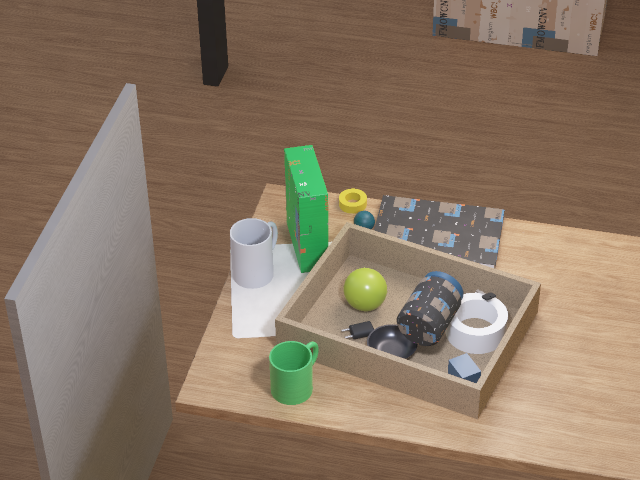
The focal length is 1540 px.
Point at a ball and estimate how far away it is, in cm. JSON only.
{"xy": [364, 219], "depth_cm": 305.0}
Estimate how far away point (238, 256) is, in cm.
291.3
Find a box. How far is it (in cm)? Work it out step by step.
Pixel: (306, 206)
Endpoints: (305, 146), (309, 271)
Span in pixels = √((309 - 305)² + (271 - 146)²) = 125 px
Actual span ≈ 24.2 cm
Distance = focal length × actual span / span in pixels = 1540 × 24.2 / 125 = 298.1 cm
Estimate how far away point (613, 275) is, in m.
2.976
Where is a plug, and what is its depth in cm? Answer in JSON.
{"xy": [359, 330], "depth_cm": 284.0}
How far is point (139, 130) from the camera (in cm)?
319.2
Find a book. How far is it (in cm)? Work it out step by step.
Pixel: (444, 227)
Endpoints: (377, 218), (499, 238)
Span in pixels = √((499 - 377)² + (238 - 218)²) = 124 px
Actual span ≈ 24.7 cm
Distance = focal length × actual span / span in pixels = 1540 × 24.7 / 124 = 306.8 cm
